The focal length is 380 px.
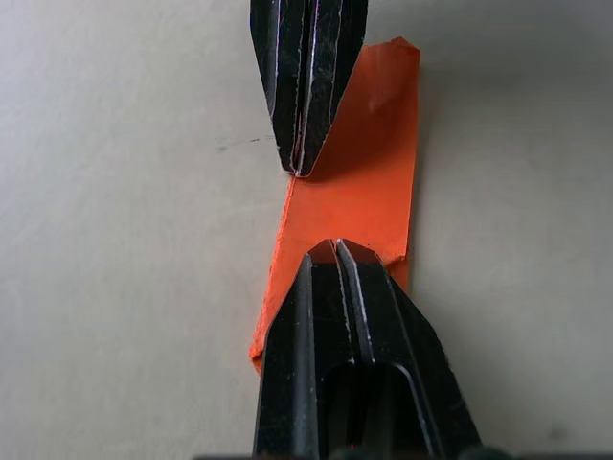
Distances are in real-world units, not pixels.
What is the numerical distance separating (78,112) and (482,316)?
149 mm

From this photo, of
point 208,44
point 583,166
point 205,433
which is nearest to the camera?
point 205,433

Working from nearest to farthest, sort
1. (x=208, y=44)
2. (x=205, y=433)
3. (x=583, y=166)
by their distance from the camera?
1. (x=205, y=433)
2. (x=583, y=166)
3. (x=208, y=44)

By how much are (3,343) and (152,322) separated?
4.1 centimetres

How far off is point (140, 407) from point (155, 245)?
0.04m

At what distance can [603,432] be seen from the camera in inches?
3.39

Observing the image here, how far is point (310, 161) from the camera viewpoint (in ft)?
0.37

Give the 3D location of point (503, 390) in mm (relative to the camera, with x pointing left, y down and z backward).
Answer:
(-48, 39, -91)

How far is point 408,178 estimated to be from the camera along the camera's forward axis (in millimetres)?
117

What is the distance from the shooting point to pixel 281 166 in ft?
0.39

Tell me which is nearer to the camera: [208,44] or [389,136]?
[389,136]

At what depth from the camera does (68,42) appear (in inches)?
5.98

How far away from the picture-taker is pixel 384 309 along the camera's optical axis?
2.58 inches

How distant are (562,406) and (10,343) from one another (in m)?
0.14

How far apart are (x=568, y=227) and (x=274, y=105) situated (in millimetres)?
93

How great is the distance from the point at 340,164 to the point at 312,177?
10 mm

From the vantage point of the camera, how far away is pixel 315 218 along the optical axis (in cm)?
11.2

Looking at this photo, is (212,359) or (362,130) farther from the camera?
(362,130)

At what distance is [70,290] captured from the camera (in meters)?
0.11

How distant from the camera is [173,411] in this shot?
3.59 inches

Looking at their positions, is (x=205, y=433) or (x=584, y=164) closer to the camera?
(x=205, y=433)

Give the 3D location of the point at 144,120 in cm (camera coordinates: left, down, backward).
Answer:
(5.7, -3.8, -13.1)

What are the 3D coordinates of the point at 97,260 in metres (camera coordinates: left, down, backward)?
(0.061, 0.009, -0.109)
